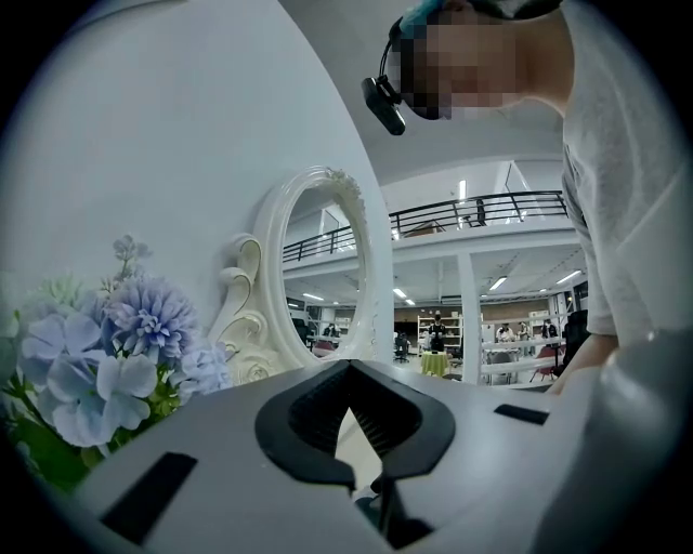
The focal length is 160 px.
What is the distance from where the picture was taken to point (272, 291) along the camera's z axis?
0.29 meters

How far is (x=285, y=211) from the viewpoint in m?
0.32

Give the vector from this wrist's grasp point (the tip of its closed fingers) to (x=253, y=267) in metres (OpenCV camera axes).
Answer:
(-0.166, -0.071, 0.150)

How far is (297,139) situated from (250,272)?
0.40 metres

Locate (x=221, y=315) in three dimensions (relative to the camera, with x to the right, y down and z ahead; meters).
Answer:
(-0.193, 0.059, 0.215)

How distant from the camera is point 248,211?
0.867 feet

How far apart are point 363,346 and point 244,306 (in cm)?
49.9

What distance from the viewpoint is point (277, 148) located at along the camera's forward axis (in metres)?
0.32

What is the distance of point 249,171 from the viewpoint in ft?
0.85

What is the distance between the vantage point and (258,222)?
0.902 feet

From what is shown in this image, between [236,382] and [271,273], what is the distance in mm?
201

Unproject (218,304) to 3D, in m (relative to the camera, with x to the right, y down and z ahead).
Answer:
(-0.197, 0.042, 0.214)

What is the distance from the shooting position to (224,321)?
8.53 inches

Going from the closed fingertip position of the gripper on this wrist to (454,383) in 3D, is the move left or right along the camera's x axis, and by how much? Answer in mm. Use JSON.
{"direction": "right", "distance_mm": 46}

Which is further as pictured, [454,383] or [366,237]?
[366,237]

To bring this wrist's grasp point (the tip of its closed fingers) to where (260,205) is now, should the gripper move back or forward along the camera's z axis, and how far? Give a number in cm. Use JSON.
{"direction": "forward", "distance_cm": 17.4}

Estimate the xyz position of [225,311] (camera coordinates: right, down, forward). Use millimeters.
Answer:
(-189, 53, 221)

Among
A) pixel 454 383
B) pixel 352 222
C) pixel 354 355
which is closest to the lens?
pixel 454 383

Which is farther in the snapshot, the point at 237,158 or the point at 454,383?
the point at 237,158

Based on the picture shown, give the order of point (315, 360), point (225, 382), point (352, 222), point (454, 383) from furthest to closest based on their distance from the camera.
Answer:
point (352, 222)
point (315, 360)
point (225, 382)
point (454, 383)

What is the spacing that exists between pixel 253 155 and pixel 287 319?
1.164 ft

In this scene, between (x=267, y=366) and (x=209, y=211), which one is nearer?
(x=209, y=211)

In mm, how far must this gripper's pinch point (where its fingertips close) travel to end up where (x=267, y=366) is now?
247

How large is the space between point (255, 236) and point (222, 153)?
173 millimetres

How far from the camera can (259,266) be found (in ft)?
0.88

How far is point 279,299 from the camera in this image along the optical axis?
307 millimetres

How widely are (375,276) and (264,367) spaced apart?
57.5cm
